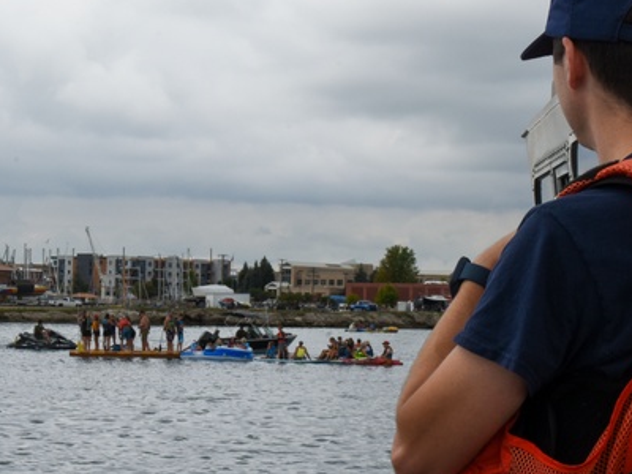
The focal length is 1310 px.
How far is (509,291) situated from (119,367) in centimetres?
5157

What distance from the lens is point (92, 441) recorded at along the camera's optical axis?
981 inches

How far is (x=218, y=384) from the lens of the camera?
4372cm

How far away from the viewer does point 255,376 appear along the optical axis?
1928 inches

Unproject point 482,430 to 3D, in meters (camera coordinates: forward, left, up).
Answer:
(1.66, -0.21, -0.24)

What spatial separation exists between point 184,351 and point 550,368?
59998 mm

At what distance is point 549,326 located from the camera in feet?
5.34

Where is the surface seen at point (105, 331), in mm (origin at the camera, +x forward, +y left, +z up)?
(62138, 10141, -4523)

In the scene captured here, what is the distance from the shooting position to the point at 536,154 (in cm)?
501

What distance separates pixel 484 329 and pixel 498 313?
0.03 meters

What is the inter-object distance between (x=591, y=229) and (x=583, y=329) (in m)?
0.13

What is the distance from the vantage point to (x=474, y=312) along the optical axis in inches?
65.4

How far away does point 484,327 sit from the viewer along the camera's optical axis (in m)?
1.65

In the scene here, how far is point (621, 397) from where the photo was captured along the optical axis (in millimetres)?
1670

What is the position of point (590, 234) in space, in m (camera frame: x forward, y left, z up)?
(1.67, -0.34, 0.00)

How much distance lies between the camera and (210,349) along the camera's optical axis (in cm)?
5962
